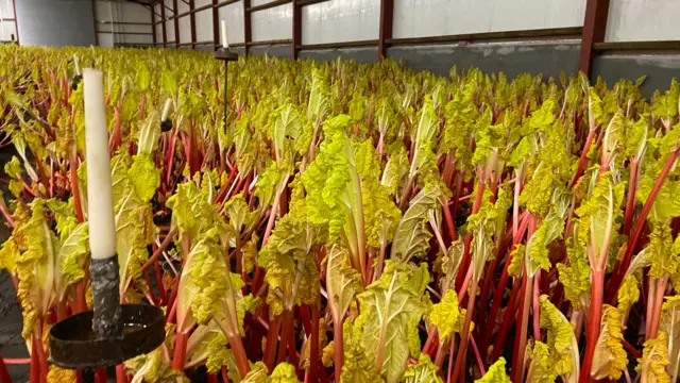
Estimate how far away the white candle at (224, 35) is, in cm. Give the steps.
Edges: (221, 19), (225, 48)
Actual span ≈ 9.4 cm
Span in the image = sqrt((225 - 221)^2 + (48 - 19)^2) = 29 px
Focal length ≈ 520 px
Depth = focal length * actual span / span in the image = 520 * 9.4 / 29 = 168.6 cm
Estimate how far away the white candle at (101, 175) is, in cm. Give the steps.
Edges: (95, 69), (103, 259)
Actual span ≈ 14.9 cm
Span in the image = sqrt((103 - 95)^2 + (259 - 69)^2) = 190 px
Depth = focal length * actual span / span in the image = 520 * 14.9 / 190 = 40.8 cm
